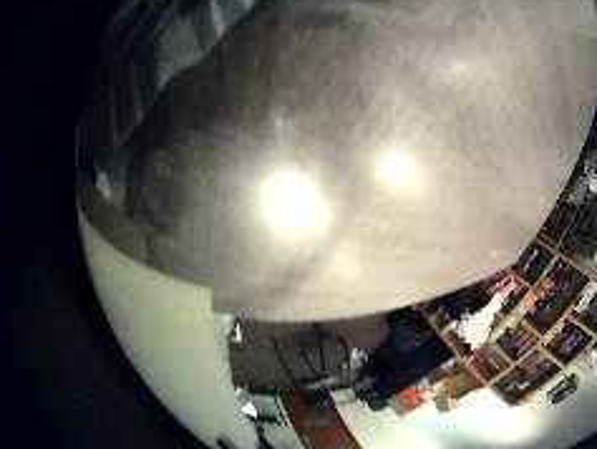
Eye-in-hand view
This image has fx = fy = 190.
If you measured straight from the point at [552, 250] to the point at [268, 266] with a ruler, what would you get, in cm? Just about 193.2 cm.
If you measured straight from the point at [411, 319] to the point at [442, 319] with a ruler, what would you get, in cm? Just about 42.9 cm.
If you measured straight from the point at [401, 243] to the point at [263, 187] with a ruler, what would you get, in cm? Just about 10.1 cm.
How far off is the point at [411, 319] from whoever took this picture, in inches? 67.1 in from the camera.
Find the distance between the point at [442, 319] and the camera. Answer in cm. It's about 170.3 cm away.
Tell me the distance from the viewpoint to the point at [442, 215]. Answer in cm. The depth is 11.7 cm.
